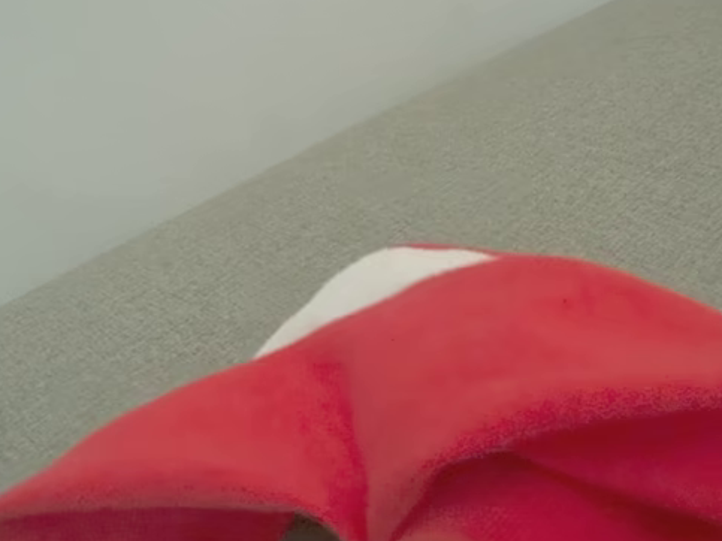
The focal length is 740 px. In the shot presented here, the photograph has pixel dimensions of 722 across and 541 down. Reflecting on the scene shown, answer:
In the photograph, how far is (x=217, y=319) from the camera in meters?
0.258

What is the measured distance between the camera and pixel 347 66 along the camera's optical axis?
0.554 meters

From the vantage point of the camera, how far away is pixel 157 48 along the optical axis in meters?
0.478

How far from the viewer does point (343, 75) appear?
1.820 feet

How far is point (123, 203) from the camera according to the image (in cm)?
50.2

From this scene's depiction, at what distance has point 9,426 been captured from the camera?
0.742 feet

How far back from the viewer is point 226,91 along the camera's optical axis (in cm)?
51.3

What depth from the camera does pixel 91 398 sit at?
228 mm

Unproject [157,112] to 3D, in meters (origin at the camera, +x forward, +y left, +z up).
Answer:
(0.493, 0.124, 0.096)

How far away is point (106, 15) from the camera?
1.496ft
